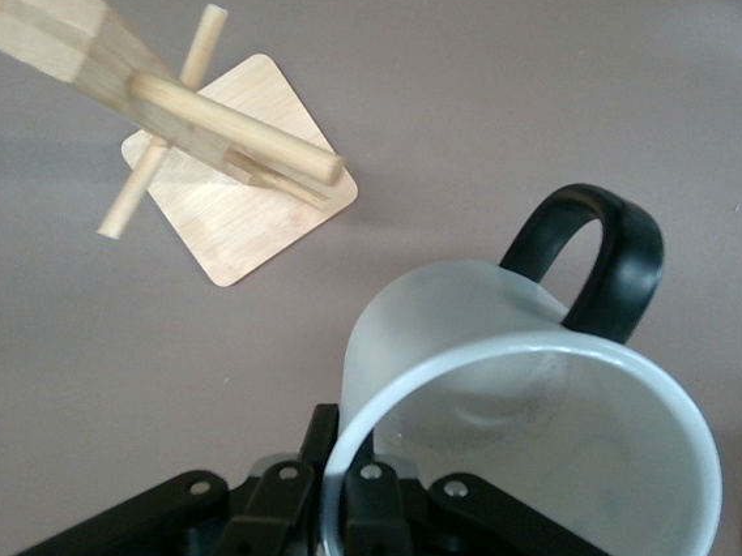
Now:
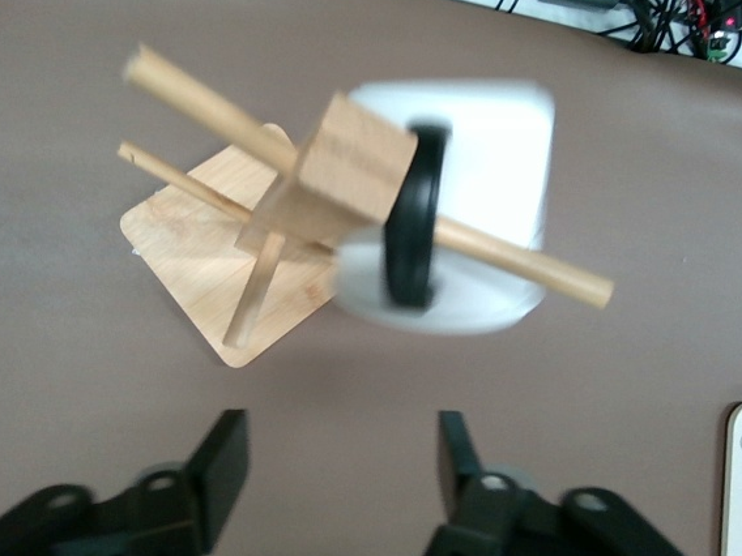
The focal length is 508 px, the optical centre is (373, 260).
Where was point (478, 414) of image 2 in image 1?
hidden
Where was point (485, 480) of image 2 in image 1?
on the gripper
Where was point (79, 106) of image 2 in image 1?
hidden
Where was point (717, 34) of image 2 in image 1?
out of view
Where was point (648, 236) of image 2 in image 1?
[691, 182]
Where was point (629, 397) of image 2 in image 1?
[648, 358]
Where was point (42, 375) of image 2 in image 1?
[59, 278]
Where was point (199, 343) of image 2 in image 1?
[191, 262]
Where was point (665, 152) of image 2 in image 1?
[725, 83]
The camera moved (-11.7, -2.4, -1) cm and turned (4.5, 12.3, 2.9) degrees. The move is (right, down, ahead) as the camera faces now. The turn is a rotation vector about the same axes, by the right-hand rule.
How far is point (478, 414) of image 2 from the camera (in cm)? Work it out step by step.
In image 1: hidden, so can't triangulate
Depth by eye ≈ 51.3 cm
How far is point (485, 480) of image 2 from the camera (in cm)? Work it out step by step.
In image 1: it moves with the camera, so can't triangulate
Depth by eye ≈ 11.5 cm
